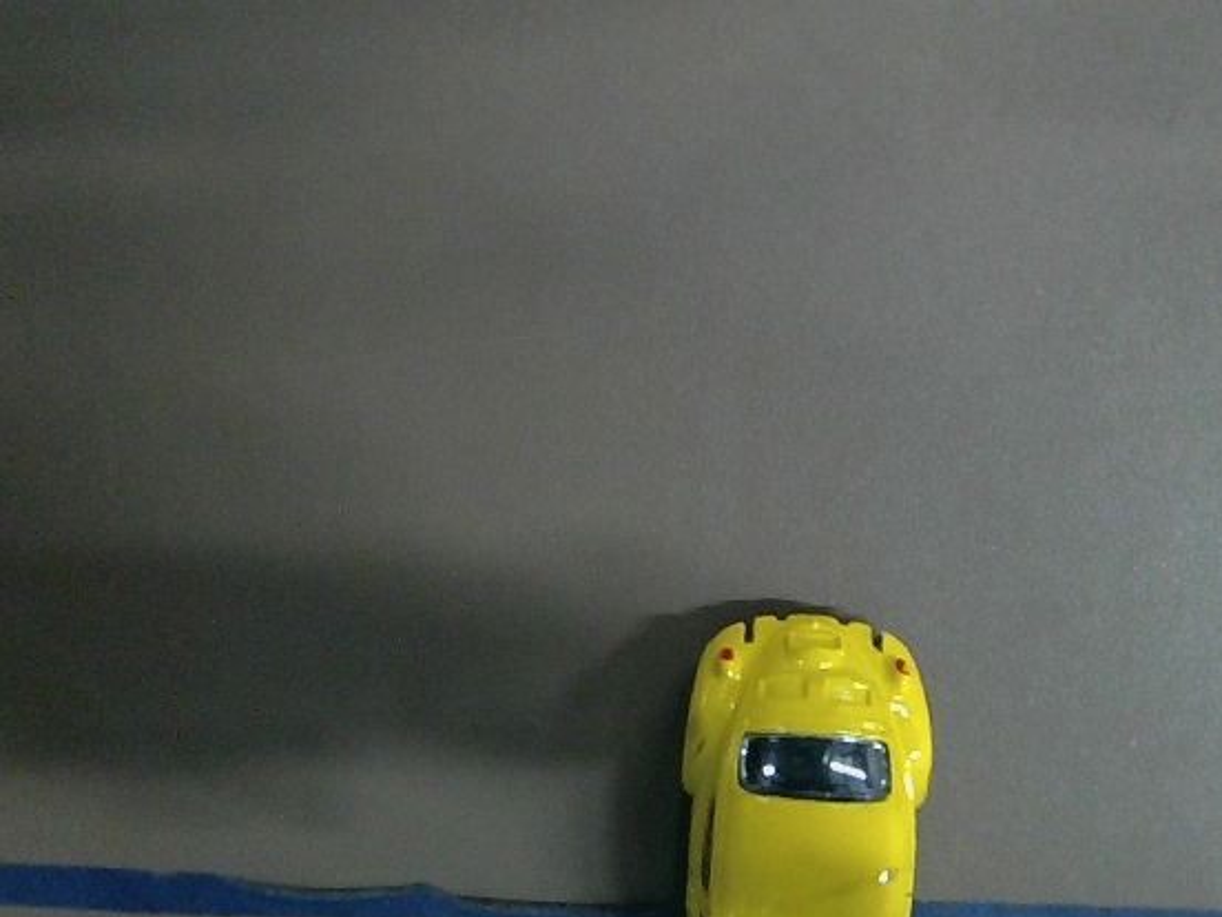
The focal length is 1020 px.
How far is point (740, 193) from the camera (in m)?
0.197
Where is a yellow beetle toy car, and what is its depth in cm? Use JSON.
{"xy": [809, 751], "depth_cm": 17.8}
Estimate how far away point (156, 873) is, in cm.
21.9
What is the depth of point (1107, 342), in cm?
20.0
